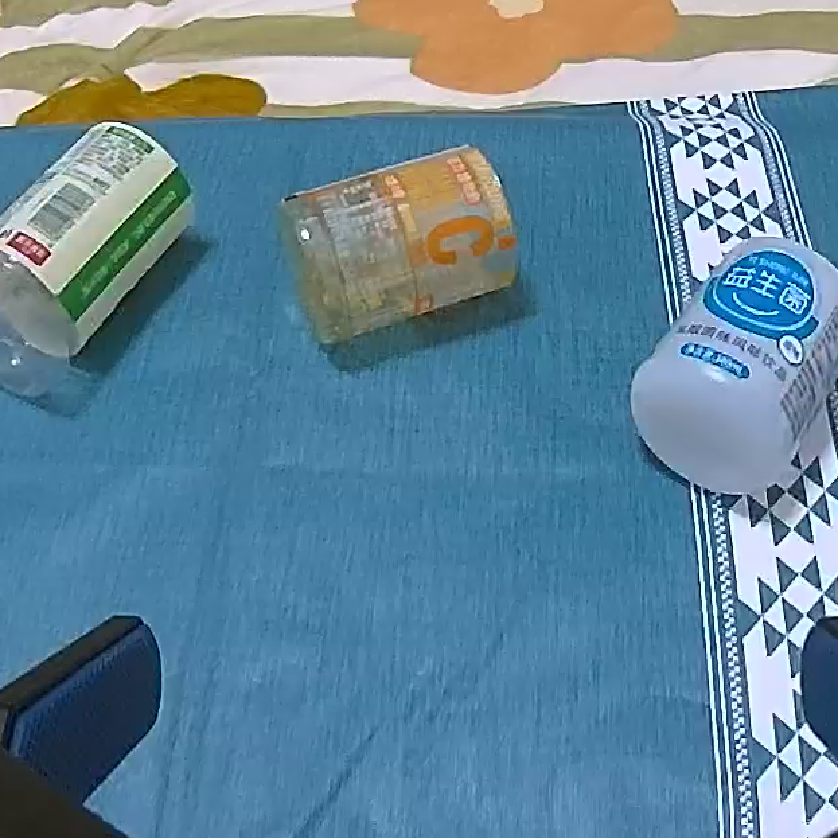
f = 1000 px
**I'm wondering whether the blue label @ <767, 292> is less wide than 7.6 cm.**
yes

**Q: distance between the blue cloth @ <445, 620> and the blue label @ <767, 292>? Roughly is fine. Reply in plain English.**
That's roughly 15 cm.

